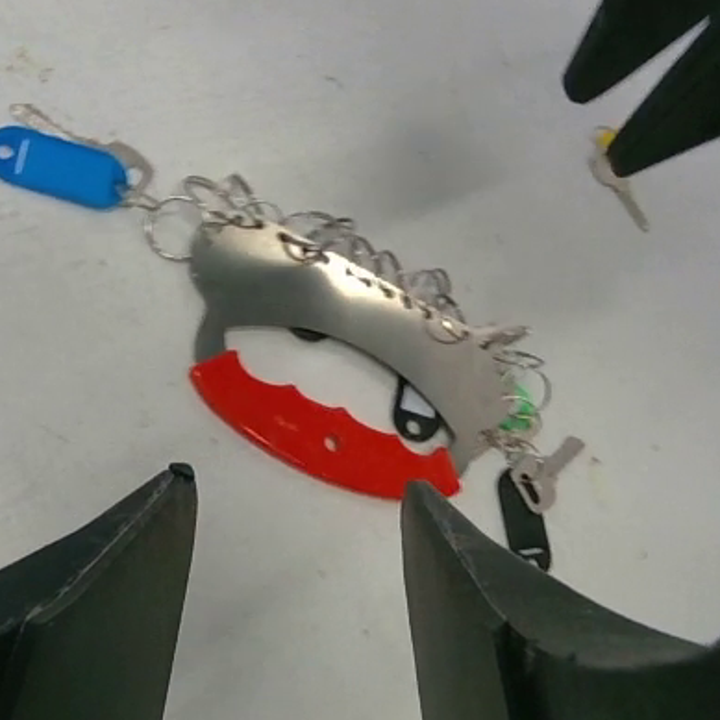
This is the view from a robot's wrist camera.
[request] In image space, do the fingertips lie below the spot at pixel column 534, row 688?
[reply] no
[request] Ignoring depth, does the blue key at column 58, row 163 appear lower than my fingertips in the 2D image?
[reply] no
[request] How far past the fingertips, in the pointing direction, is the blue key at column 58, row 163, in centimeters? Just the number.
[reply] 14.5
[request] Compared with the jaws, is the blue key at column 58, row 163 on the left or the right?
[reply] left
